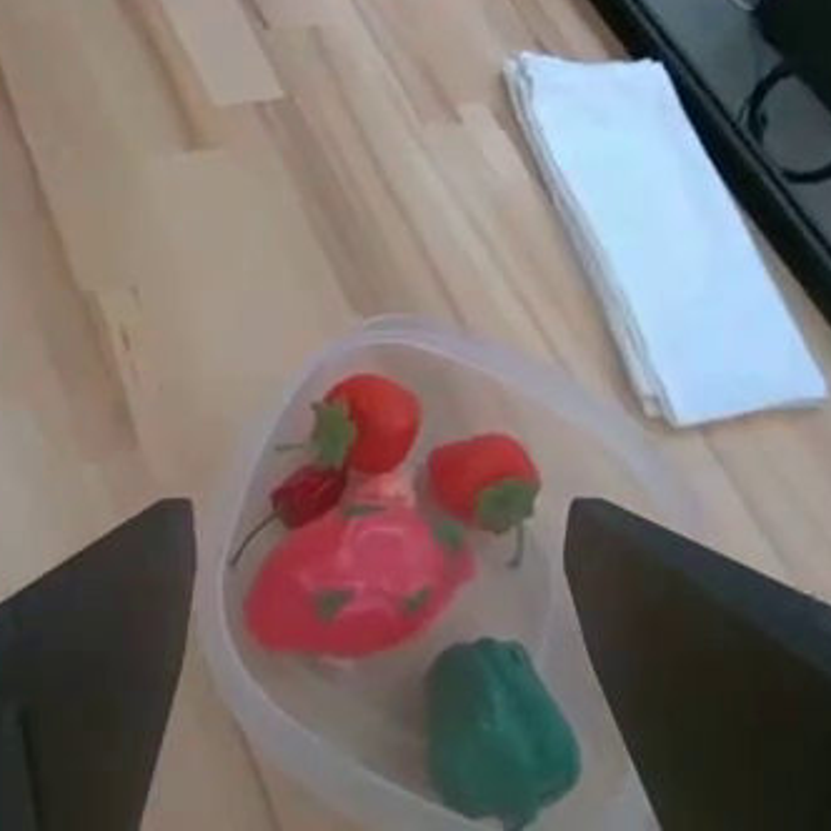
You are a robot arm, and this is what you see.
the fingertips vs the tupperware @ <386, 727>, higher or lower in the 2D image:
higher
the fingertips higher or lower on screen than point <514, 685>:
higher
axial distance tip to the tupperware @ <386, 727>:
12 cm
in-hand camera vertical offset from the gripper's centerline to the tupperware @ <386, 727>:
down: 15 cm
